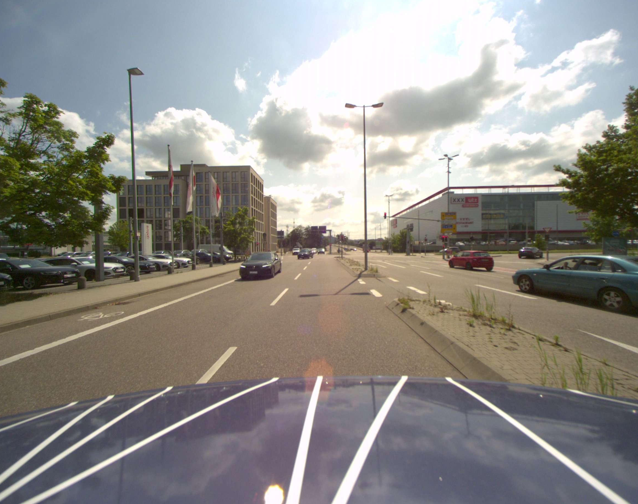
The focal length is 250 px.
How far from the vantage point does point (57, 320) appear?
21.1ft

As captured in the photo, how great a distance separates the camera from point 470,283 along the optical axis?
39.4 ft

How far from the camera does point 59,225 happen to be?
9.55m

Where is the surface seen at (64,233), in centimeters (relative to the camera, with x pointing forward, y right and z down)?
(1012, -1018, -72)

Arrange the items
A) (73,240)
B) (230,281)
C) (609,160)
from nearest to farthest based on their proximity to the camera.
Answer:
(73,240)
(230,281)
(609,160)

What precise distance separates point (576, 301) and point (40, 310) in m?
15.4

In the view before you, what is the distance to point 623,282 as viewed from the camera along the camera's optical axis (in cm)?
597

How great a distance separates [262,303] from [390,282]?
6.31 metres

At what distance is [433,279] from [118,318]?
43.1 ft

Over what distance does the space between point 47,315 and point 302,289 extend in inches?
295

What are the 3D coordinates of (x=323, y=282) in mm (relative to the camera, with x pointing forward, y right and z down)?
(11978, 250, 1483)

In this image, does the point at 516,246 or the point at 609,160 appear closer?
the point at 609,160

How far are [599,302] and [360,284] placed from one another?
7249 millimetres

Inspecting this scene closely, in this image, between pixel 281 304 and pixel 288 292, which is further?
pixel 288 292

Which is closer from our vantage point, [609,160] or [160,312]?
[160,312]

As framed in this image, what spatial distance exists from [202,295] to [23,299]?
5.64 m

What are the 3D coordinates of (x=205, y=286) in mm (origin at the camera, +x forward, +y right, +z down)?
(12281, -5521, 1693)

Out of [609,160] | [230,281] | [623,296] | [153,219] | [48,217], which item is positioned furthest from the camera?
[153,219]

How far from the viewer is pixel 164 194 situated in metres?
76.4

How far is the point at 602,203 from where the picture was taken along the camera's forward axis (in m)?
20.6

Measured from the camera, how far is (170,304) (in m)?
8.34

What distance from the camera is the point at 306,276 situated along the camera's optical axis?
14.9 meters

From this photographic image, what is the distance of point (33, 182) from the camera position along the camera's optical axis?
321 inches
